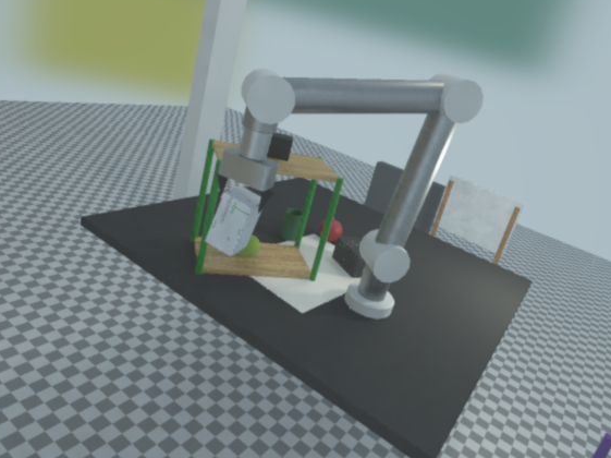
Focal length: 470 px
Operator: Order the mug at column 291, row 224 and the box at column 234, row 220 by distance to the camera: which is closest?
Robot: the box
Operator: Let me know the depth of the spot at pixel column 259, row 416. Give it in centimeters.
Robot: roughly 184.8 centimeters
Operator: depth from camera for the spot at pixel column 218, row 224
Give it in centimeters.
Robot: roughly 102.8 centimeters
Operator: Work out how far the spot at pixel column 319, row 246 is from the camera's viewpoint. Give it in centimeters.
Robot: roughly 125.2 centimeters
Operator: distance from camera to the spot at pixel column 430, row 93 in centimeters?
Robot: roughly 99.1 centimeters
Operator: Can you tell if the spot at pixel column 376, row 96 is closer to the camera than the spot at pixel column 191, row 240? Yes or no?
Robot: yes
